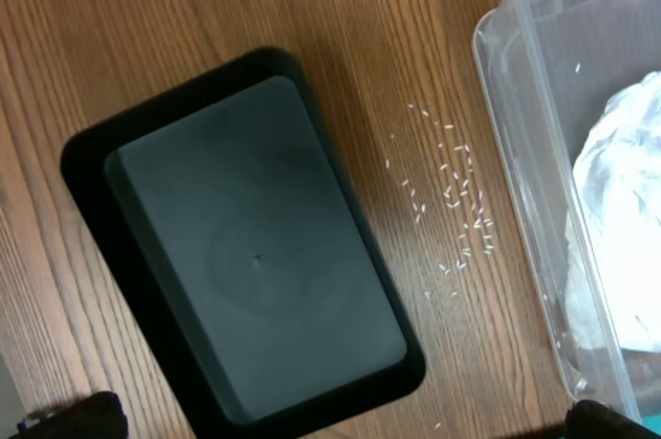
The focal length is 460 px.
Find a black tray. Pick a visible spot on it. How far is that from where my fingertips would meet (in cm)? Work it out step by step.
Where the fingertips would meet: pixel (343, 419), depth ≈ 9.5 cm
Black tray: pixel (209, 183), depth ≈ 36.4 cm
Forward = object depth - fingertip depth = 36.4 - 9.5 = 26.9 cm
Right of the fingertips ≈ -10.9 cm
Down from the fingertips ≈ -9.2 cm
Straight-line distance = sqrt(forward^2 + right^2 + down^2) = sqrt(26.9^2 + (-10.9)^2 + (-9.2)^2) = 30.4 cm
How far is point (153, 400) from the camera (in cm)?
39.5
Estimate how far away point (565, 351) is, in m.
0.378
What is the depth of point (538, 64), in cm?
26.7
